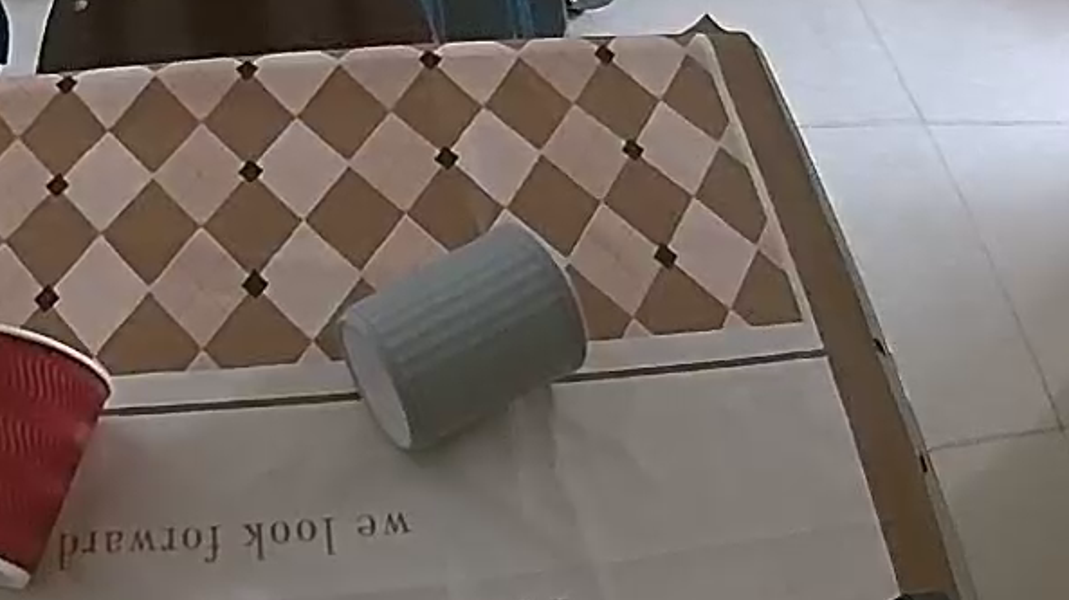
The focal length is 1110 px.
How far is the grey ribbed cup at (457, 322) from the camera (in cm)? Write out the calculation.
True size ≈ 7.8 cm
Edge pixels: (428, 267), (502, 407)
Size in the image = √((502 - 428)² + (407 - 267)²) = 158 px
Distance = focal length × true size / size in the image = 1110 × 7.8 / 158 = 54.8 cm
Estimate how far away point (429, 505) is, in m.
0.564
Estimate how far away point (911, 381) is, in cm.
146.6
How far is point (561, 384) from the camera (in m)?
0.606
